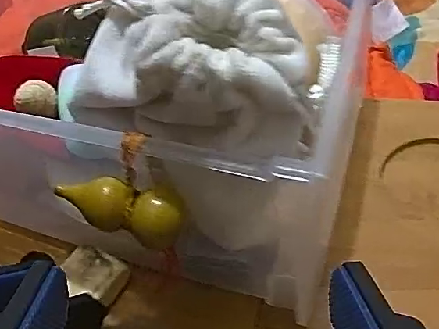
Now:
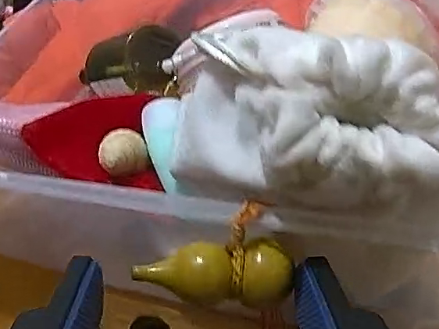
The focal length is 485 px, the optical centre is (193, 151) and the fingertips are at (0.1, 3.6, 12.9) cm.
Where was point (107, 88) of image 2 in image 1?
[38, 52]
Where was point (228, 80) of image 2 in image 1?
[123, 21]
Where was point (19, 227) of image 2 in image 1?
out of view
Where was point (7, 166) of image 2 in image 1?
out of view
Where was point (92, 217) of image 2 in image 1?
[2, 153]
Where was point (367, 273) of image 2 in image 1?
[232, 215]
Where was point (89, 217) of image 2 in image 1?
[0, 153]
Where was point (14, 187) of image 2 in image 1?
out of view
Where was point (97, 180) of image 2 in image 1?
[6, 108]
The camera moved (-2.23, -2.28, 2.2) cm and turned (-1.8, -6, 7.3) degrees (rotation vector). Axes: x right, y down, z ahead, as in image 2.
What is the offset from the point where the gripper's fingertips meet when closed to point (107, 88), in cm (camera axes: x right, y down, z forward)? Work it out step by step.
In image 1: (38, 52)
Lens distortion: too large to triangulate
Estimated depth: about 26.9 cm
Right of the camera = (x - centre x) * depth / focal length = (107 - 193) * 26.9 / 485 = -4.8 cm
Down from the camera = (y - centre y) * depth / focal length = (88 - 151) * 26.9 / 485 = -3.5 cm
From the fingertips = (right, down, depth) - fingertips = (-4.8, -3.5, 26.9) - (0.1, 3.6, 12.9) = (-4.9, -7.1, 14.0) cm
Between the fingers? no
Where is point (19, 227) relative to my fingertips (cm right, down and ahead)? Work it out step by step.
In image 1: out of view, so can't triangulate
Estimated depth: about 19.3 cm
Right of the camera: about -7.4 cm
Down from the camera: about 3.2 cm
From the fingertips = (right, down, depth) - fingertips = (-7.4, 3.2, 19.3) - (0.1, 3.6, 12.9) = (-7.5, -0.4, 6.4) cm
Between the fingers? no
